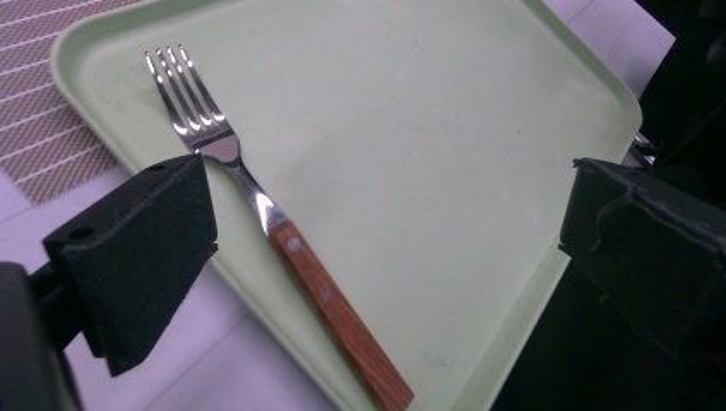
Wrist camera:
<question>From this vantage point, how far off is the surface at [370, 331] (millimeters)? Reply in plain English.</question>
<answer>Maybe 177 mm.</answer>
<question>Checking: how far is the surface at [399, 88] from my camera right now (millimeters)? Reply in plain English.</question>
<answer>Depth: 250 mm.</answer>
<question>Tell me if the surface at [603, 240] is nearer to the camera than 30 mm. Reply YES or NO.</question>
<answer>NO</answer>
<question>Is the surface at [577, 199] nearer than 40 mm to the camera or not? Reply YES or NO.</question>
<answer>NO</answer>
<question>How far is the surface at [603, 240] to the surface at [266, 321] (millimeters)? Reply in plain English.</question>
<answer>Roughly 127 mm.</answer>
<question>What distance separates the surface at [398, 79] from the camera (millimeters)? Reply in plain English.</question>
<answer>Maybe 253 mm.</answer>
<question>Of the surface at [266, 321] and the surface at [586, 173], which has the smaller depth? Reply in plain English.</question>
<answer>The surface at [586, 173], I think.</answer>
